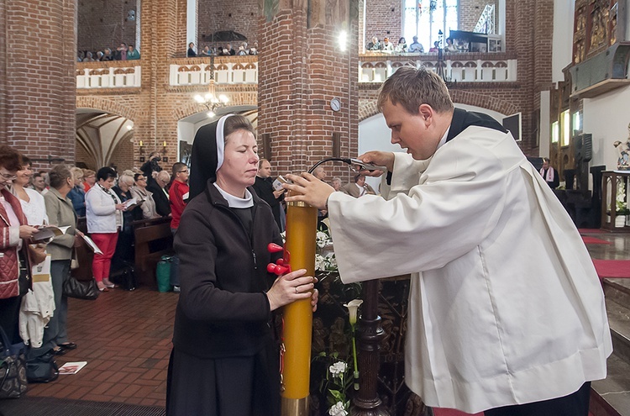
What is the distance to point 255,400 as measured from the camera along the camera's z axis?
5.89ft

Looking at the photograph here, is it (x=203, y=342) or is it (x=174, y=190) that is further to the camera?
(x=174, y=190)

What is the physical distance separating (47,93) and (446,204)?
855 cm

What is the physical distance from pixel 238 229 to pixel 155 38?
15.2m

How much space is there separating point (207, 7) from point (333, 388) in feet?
68.7

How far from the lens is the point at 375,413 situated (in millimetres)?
1851

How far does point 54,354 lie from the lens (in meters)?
4.20

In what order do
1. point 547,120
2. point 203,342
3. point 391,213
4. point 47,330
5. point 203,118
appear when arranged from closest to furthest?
1. point 391,213
2. point 203,342
3. point 47,330
4. point 547,120
5. point 203,118

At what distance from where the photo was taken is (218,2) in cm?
2073

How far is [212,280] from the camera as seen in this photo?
1609mm

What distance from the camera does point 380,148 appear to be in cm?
1460

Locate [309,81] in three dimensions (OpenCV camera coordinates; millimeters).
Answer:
(-81, -1862, 7336)

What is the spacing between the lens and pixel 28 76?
8055 millimetres

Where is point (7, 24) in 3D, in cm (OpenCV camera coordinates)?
(-486, -289, 783)

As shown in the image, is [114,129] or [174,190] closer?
[174,190]

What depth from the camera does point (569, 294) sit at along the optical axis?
1.55 m

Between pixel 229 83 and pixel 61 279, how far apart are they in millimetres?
11616

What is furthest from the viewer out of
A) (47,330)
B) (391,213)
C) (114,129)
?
(114,129)

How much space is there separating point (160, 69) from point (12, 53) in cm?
757

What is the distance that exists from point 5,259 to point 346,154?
5311 mm

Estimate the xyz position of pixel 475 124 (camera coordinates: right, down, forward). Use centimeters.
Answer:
(54, -28, 167)

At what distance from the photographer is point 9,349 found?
3.31 meters

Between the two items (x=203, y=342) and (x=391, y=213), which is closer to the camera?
(x=391, y=213)
